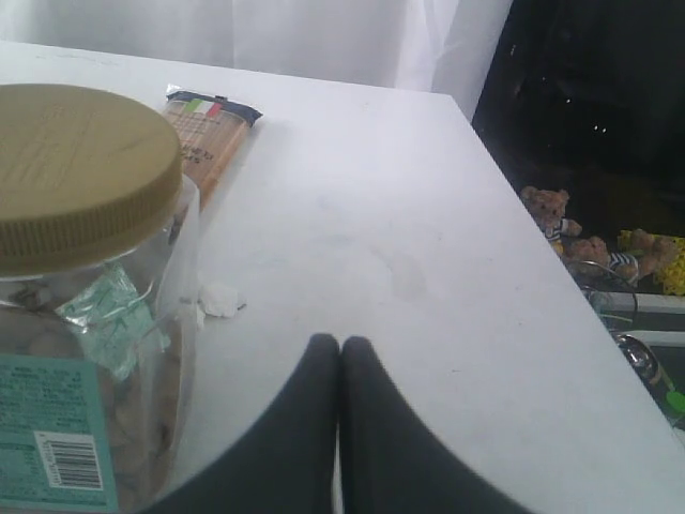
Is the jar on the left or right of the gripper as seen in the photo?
Left.

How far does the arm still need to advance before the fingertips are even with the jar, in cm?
4.4 cm.

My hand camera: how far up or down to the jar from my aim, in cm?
2.7 cm up.

